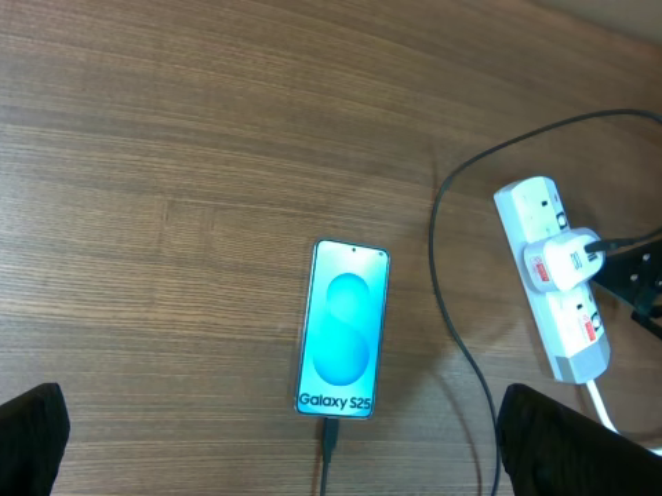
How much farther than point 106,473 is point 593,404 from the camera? About 178 mm.
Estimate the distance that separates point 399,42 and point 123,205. That's roughly 304 mm.
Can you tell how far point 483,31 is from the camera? It's 488 mm away.
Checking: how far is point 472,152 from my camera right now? 465 mm.
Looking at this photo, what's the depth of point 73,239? It's 314 mm away.
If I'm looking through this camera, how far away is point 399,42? Close to 444 mm.
